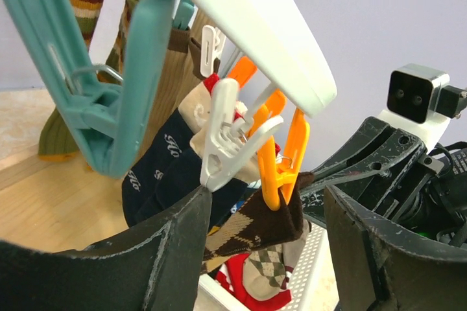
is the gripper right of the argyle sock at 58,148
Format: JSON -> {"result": true}
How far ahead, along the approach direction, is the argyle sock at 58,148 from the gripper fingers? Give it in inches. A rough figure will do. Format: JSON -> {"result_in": 7}
